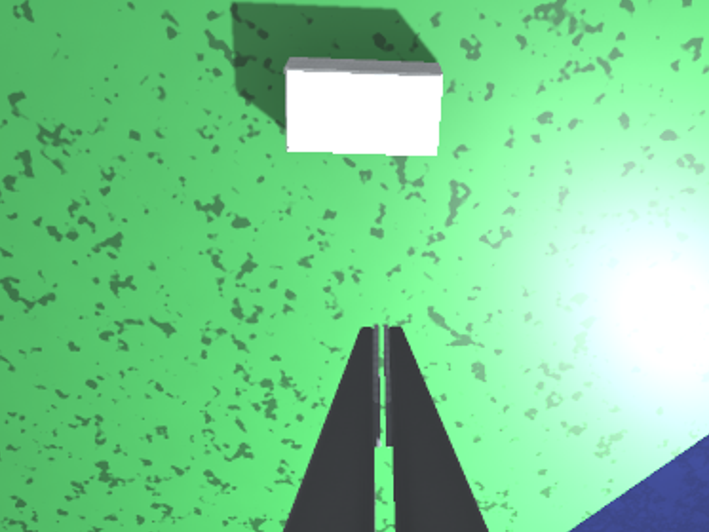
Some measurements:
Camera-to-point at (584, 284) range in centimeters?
Approx. 41.8 centimetres
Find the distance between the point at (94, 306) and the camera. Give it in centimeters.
Approx. 43.5 centimetres
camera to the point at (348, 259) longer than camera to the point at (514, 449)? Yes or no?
No
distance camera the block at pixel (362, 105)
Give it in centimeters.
Approx. 34.4 centimetres
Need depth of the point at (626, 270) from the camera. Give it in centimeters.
Approx. 41.3 centimetres
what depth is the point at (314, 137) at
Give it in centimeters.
Approx. 35.2 centimetres
